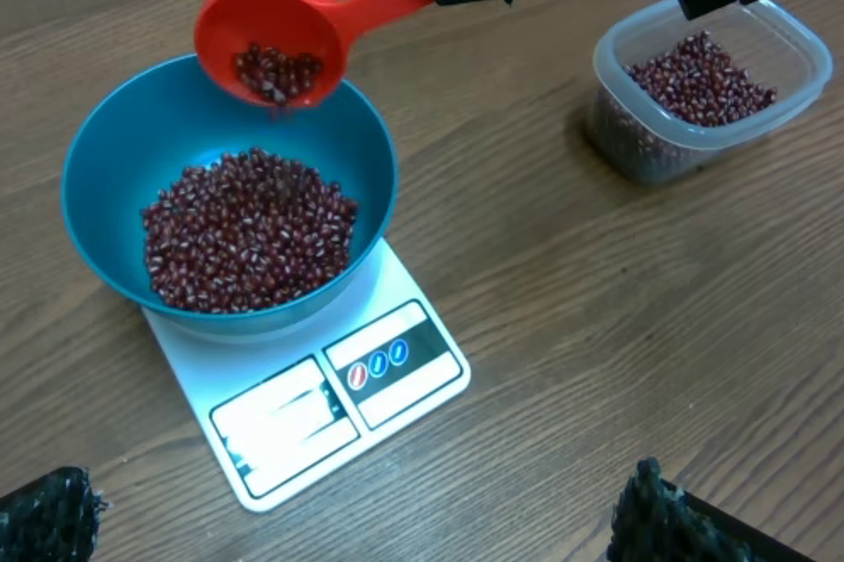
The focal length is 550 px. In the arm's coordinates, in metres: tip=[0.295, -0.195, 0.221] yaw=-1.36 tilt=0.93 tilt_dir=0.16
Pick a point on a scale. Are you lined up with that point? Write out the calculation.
Scale: at (313, 449)
Where the gripper would land if lowered straight down: (336, 556)
Gap right in the picture ≈ -0.015 m
Gap up in the picture ≈ 0.053 m
Picture right, in the arm's axes = (cos(yaw), sin(yaw)) = (cos(-1.36), sin(-1.36)) = (0.209, -0.978)
Picture up, in the arm's axes = (-sin(yaw), cos(yaw)) = (0.978, 0.209)
Move = gap right × picture right + gap up × picture up = -0.015 × (0.209, -0.978) + 0.053 × (0.978, 0.209) = (0.049, 0.026) m
Goal = tip + move = (0.295, -0.195) + (0.049, 0.026) = (0.344, -0.169) m
Distance to move = √(0.049² + 0.026²) = 0.055 m
Lined up (within 0.02 m)? 0.055 ≥ 0.02, so no
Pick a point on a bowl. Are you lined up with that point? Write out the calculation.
Bowl: at (99, 168)
Where the gripper would land if lowered straight down: (336, 556)
Gap right in the picture ≈ -0.133 m
Gap up in the picture ≈ 0.184 m
Picture right, in the arm's axes = (cos(yaw), sin(yaw)) = (cos(-1.36), sin(-1.36)) = (0.209, -0.978)
Picture up, in the arm's axes = (-sin(yaw), cos(yaw)) = (0.978, 0.209)
Move = gap right × picture right + gap up × picture up = -0.133 × (0.209, -0.978) + 0.184 × (0.978, 0.209) = (0.152, 0.169) m
Goal = tip + move = (0.295, -0.195) + (0.152, 0.169) = (0.447, -0.026) m
Distance to move = √(0.152² + 0.169²) = 0.227 m
Lined up (within 0.02 m)? 0.227 ≥ 0.02, so no
